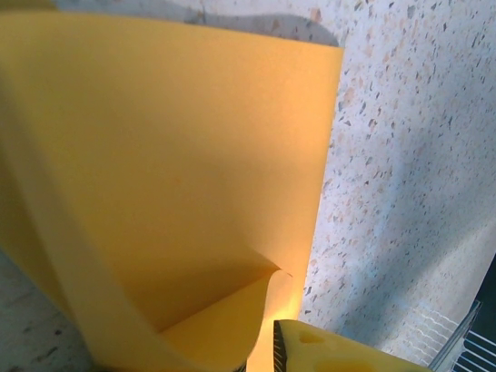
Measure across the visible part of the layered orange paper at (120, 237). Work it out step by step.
Actual span ≈ 5.9 cm
Edges: (100, 364), (156, 21)
Span in the image = sqrt((156 - 100)^2 + (364 - 21)^2) = 348 px
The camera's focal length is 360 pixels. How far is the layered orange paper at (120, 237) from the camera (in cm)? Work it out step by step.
Distance = focal length * actual span / span in the image = 360 * 5.9 / 348 = 6.1 cm
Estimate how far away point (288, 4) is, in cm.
6.6
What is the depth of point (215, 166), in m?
0.067
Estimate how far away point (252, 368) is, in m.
0.103
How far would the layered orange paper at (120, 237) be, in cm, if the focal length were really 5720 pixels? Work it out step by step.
Distance = focal length * actual span / span in the image = 5720 * 5.9 / 348 = 97.0 cm
